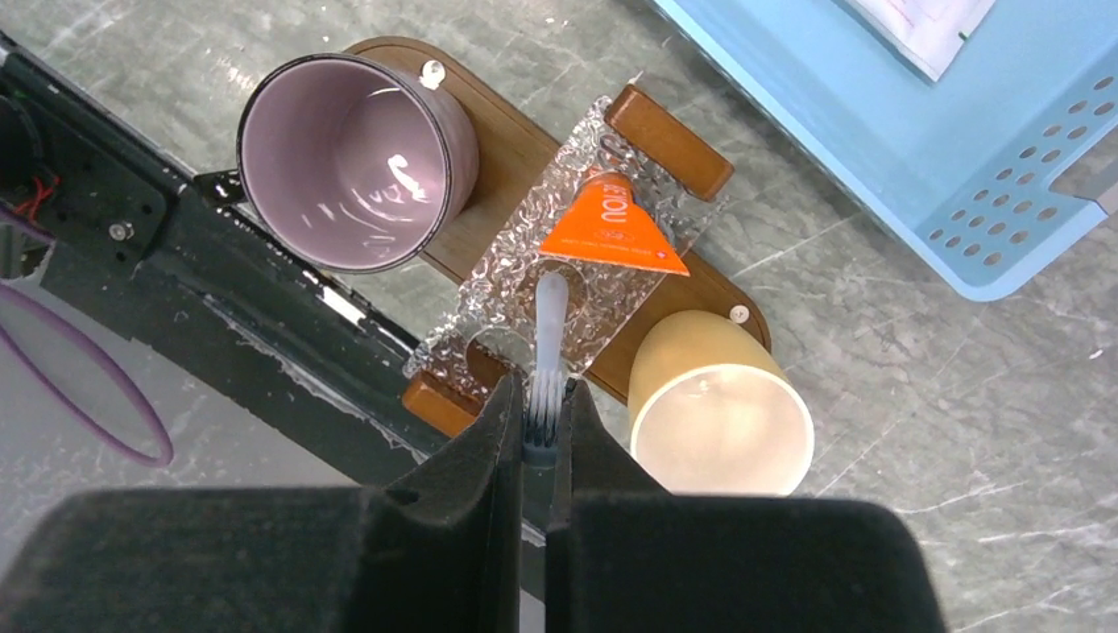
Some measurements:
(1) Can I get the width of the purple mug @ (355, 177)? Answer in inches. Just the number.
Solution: 3.6
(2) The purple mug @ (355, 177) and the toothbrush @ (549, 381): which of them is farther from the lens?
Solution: purple mug
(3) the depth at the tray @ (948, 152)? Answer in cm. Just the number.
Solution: 32.3
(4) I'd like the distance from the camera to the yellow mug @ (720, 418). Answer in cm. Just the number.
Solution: 29.9
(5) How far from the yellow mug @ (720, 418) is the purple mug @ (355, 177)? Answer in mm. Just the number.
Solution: 233
